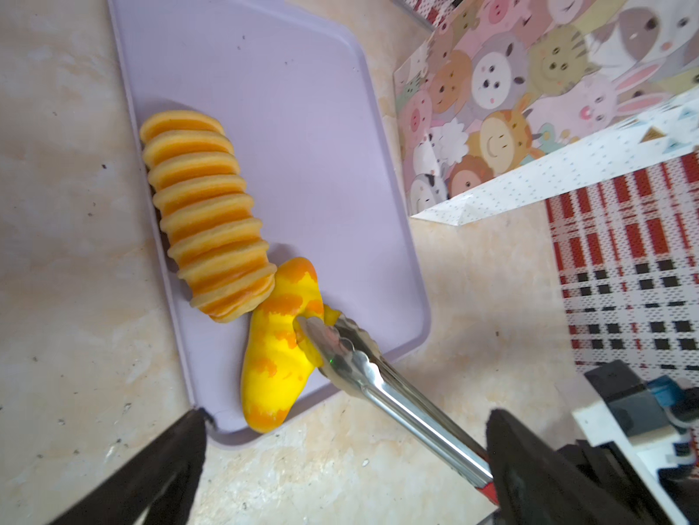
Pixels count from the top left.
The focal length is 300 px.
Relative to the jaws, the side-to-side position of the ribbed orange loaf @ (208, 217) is 9.3 centimeters to the left.
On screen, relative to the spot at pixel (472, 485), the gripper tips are higher.
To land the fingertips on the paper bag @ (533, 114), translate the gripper 17.8 centimeters to the right, 7.7 centimeters up and 23.8 centimeters forward.
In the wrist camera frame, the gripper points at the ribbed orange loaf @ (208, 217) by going up.
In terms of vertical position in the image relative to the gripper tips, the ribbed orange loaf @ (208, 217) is further up.
